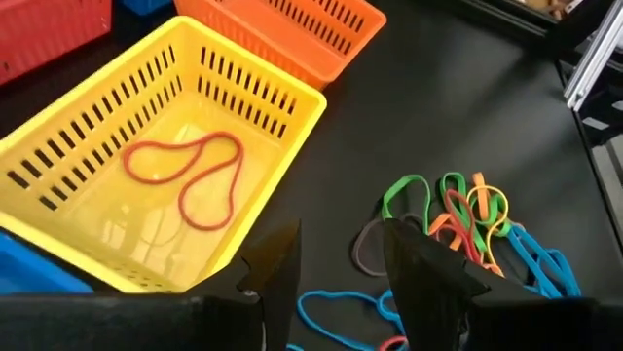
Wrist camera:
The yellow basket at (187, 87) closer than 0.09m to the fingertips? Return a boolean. false
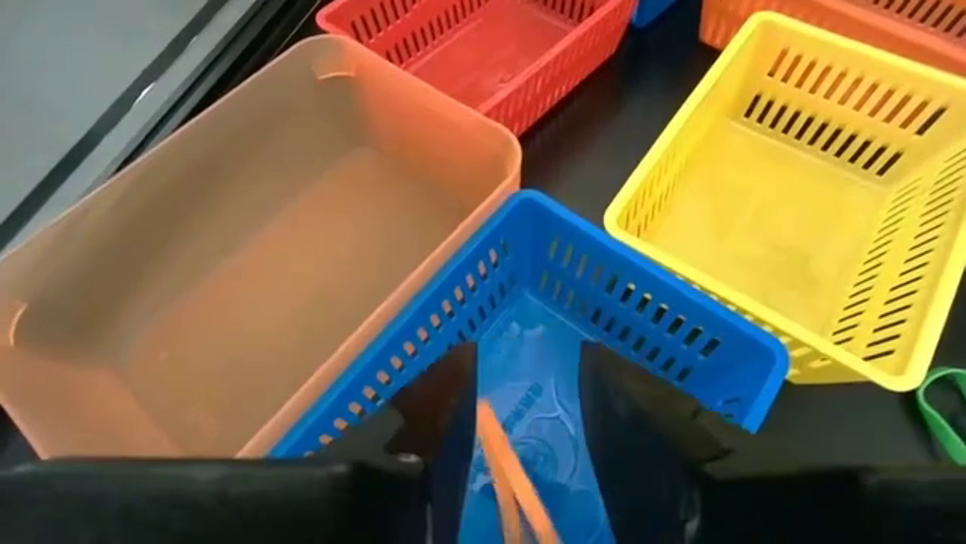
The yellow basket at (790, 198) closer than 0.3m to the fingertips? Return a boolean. true
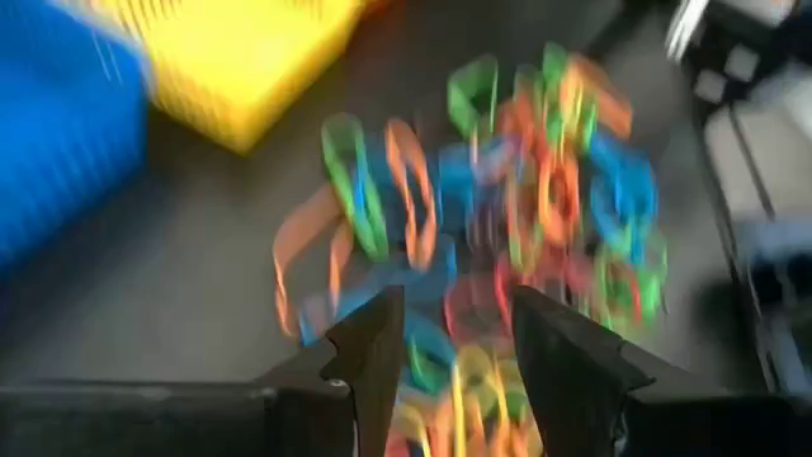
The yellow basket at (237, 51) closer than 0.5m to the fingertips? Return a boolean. true
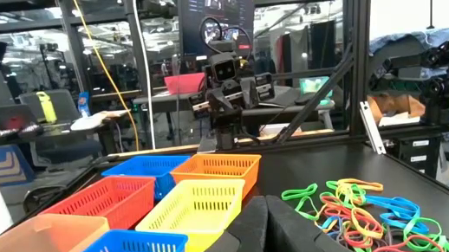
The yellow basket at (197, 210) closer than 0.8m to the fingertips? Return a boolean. true
